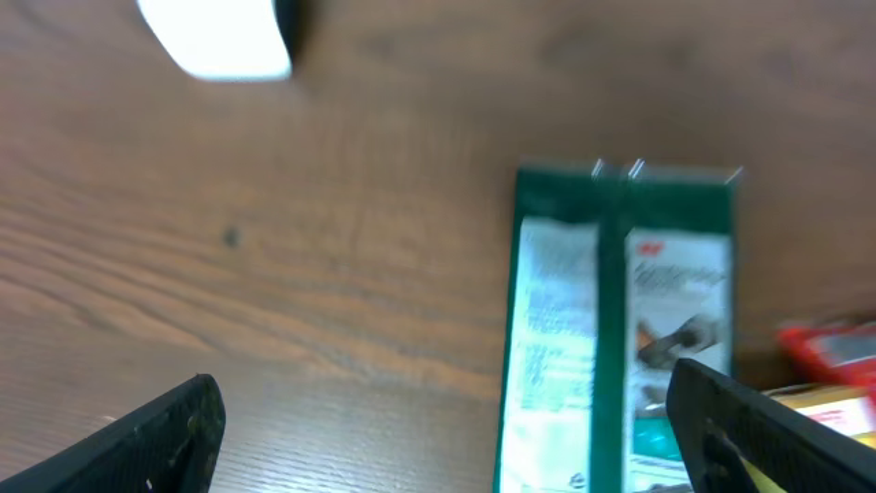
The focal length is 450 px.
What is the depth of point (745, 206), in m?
0.30
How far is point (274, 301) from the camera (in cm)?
29.8
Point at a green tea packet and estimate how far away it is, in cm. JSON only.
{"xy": [622, 282], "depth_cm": 27.7}
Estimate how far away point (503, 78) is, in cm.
33.2
